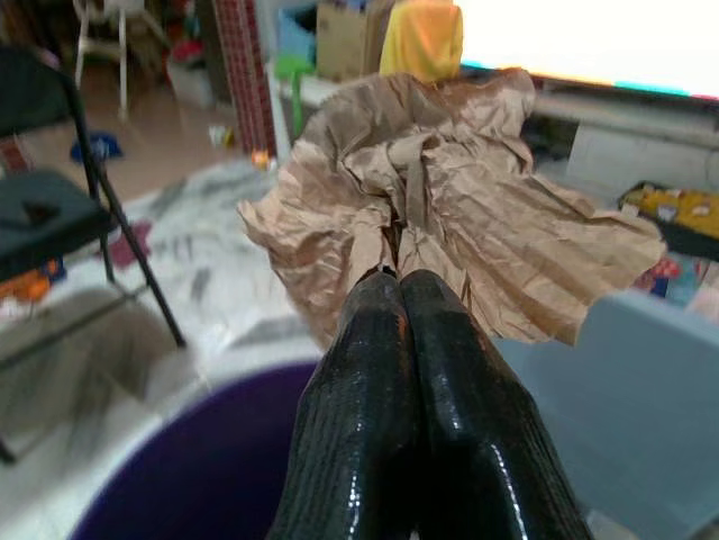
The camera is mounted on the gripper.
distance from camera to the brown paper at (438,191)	139 millimeters
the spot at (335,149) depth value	158 millimeters
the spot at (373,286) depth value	83 millimeters
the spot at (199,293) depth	1318 millimeters
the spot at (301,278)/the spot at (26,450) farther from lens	the spot at (26,450)
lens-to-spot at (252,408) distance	356 millimeters
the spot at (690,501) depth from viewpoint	340 millimeters
